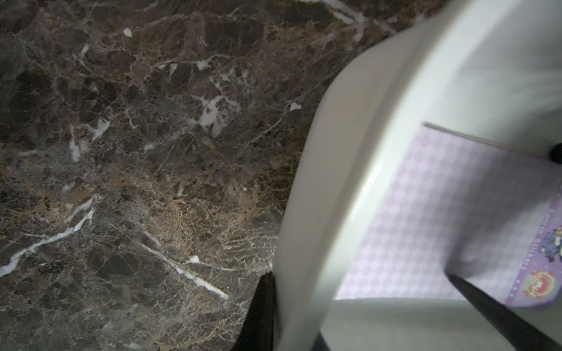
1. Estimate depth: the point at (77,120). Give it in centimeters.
15.7
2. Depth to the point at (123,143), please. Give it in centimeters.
15.7
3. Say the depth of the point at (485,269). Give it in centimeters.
13.7
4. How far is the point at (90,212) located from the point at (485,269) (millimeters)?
305
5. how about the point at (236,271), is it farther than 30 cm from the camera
no
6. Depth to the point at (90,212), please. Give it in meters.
0.165
